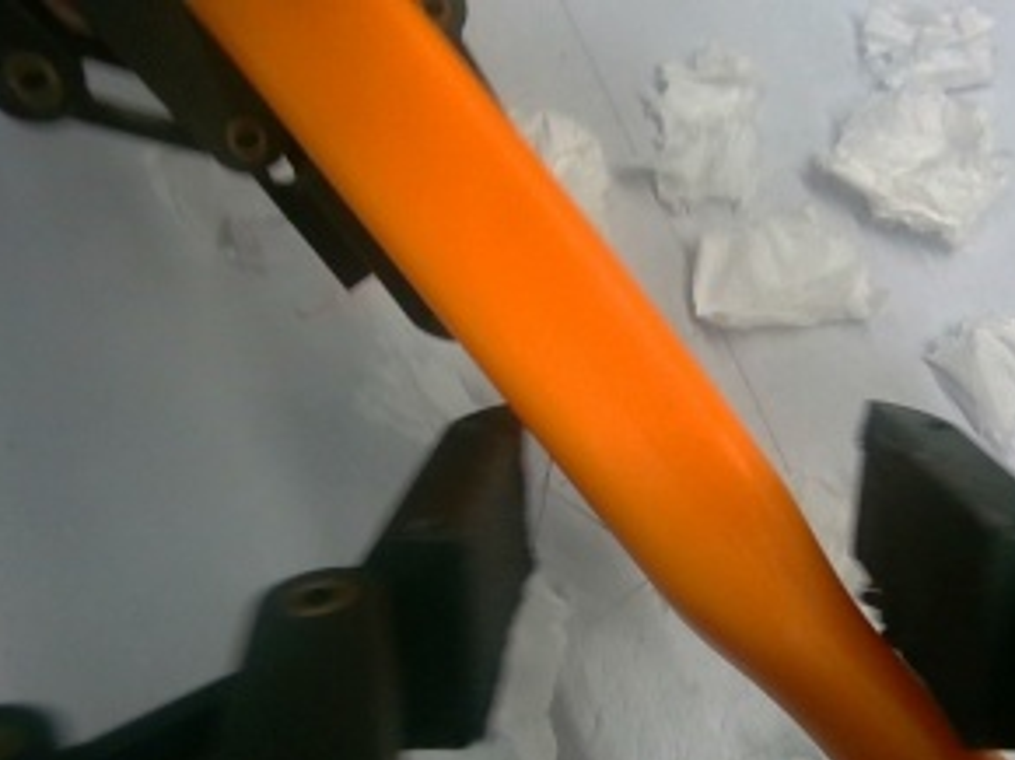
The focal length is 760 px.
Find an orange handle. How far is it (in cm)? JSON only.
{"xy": [386, 110], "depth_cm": 7.0}
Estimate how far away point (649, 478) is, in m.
0.08
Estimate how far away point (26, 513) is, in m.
0.18
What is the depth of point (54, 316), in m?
0.19
